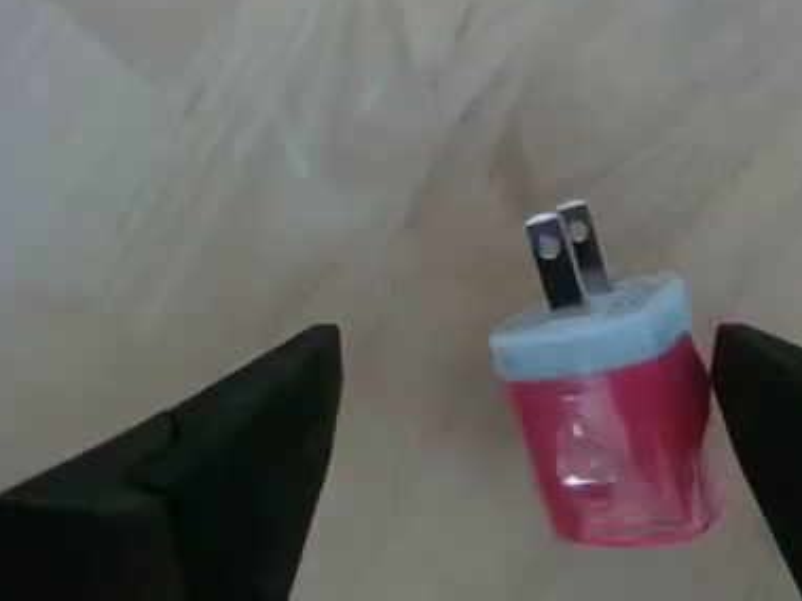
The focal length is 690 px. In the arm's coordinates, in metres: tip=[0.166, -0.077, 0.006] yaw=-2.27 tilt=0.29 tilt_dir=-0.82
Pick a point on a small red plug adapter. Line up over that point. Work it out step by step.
Small red plug adapter: pixel (602, 428)
Spot straight below the gripper: (523, 347)
Error right in the picture ≈ 0.010 m
Error up in the picture ≈ -0.010 m
Picture right, in the arm's axes = (cos(yaw), sin(yaw)) = (cos(-2.27), sin(-2.27)) = (-0.644, -0.765)
Picture up, in the arm's axes = (-sin(yaw), cos(yaw)) = (0.765, -0.644)
Move = error right · picture right + error up · picture up = 0.010 · (-0.644, -0.765) + (-0.010) · (0.765, -0.644) = (-0.014, -0.001) m
Target = tip + move = (0.166, -0.077) + (-0.014, -0.001) = (0.152, -0.078) m
Length of the move = √((-0.014)² + (-0.001)²) = 0.014 m
Lined up already (within 0.02 m)? 0.014 < 0.02, so yes
